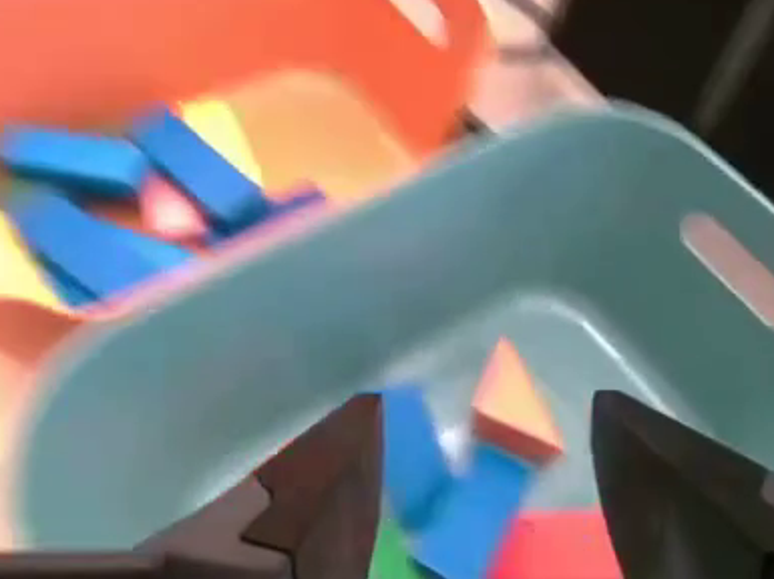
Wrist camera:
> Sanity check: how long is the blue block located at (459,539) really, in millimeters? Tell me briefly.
It's about 62 millimeters long.
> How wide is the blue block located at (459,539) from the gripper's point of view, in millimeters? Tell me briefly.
About 30 millimeters.
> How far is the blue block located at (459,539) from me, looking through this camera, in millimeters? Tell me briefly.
Approximately 269 millimeters.
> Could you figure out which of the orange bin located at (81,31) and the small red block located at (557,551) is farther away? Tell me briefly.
The orange bin sits farther back.
